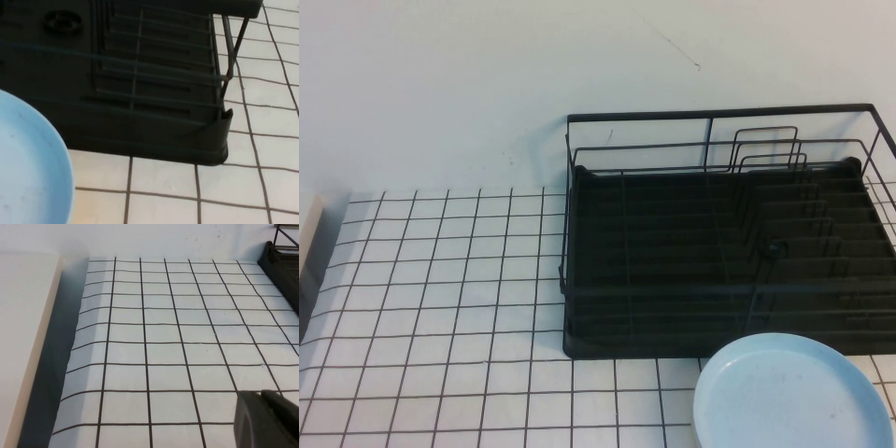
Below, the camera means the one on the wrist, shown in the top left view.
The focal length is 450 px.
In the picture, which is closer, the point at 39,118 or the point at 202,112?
the point at 39,118

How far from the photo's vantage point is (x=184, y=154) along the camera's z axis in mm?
344

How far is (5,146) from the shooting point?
0.29 metres

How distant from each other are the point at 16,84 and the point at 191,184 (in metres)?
0.16

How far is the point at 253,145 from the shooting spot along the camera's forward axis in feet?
1.23

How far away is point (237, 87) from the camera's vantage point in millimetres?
437

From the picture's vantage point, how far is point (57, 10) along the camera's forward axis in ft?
1.52

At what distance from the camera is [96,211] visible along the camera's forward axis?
0.30 metres

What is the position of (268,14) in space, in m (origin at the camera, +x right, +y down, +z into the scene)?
(0.148, -0.121, 0.562)

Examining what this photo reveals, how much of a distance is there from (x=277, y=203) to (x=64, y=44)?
23.9 centimetres

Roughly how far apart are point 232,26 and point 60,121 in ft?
0.90

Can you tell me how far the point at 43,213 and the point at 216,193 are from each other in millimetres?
128

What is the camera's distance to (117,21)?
18.67 inches

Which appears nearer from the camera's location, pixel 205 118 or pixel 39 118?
pixel 39 118

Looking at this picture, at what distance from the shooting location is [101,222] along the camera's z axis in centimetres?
29.3

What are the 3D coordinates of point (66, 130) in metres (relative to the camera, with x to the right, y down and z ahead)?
(-0.062, 0.014, 0.339)

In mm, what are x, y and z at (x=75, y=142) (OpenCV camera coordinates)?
(-55, 23, 339)

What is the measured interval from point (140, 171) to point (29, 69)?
0.14m

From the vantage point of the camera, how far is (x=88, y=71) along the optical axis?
39.4 centimetres

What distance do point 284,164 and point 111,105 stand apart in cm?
14.7
